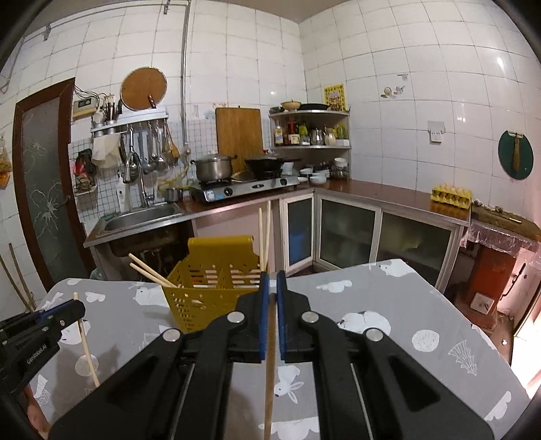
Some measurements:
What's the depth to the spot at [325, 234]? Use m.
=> 1.589 m
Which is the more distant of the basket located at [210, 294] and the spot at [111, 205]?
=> the spot at [111, 205]
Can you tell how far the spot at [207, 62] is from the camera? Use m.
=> 1.313 m
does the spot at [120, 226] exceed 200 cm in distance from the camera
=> no
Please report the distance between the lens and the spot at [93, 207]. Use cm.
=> 111.4 cm
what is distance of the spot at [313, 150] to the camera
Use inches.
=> 79.1 in
